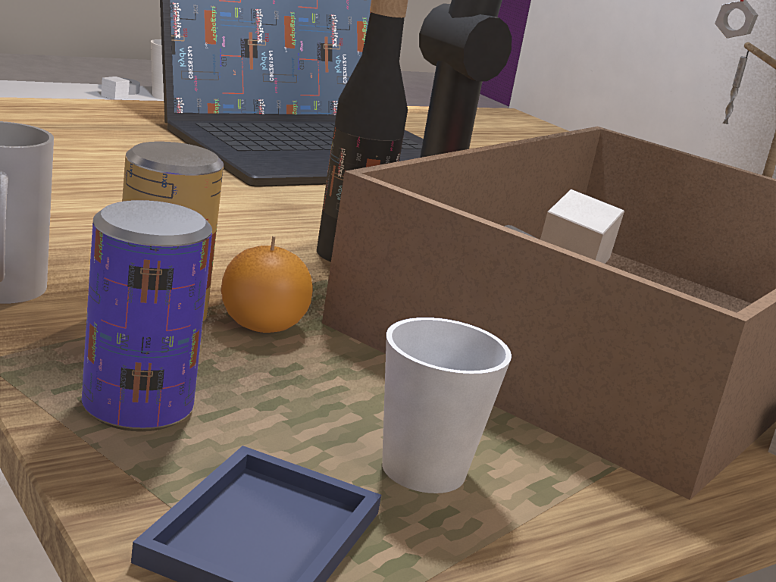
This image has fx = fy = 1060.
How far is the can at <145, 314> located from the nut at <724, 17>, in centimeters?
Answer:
68.1
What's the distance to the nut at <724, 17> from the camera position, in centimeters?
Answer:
101.3
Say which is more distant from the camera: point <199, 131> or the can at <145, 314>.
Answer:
point <199, 131>
